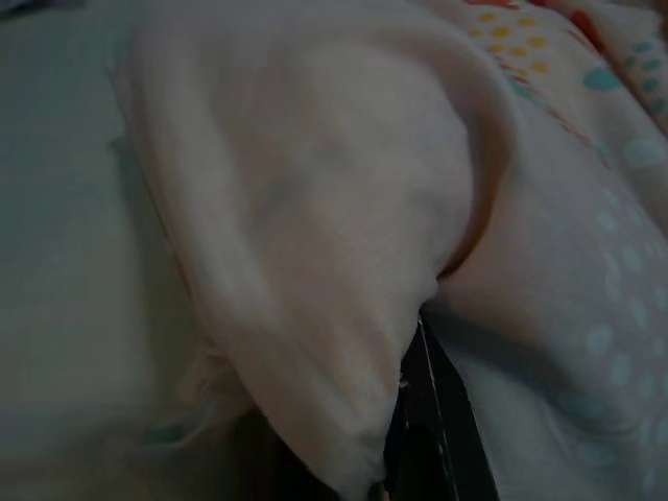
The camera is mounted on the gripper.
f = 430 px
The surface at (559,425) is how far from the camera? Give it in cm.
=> 9.0
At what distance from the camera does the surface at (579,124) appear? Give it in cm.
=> 15.9
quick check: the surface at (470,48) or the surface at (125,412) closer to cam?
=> surface at (470,48)
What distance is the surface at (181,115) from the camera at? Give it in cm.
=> 9.5
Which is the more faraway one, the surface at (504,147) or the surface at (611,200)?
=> surface at (611,200)
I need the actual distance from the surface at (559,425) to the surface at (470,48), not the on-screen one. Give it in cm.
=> 8.2
